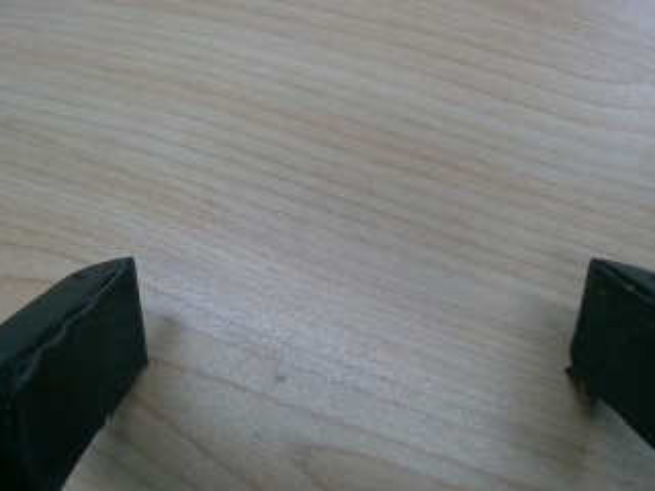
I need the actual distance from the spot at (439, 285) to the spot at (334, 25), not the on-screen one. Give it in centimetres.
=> Around 9.3cm
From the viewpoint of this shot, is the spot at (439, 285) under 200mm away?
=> Yes
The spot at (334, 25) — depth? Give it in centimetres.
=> Around 14.4cm
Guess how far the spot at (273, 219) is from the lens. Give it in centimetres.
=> Around 11.1cm
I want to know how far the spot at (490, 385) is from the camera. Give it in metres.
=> Around 0.094m
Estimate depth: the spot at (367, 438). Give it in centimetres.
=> Around 8.9cm
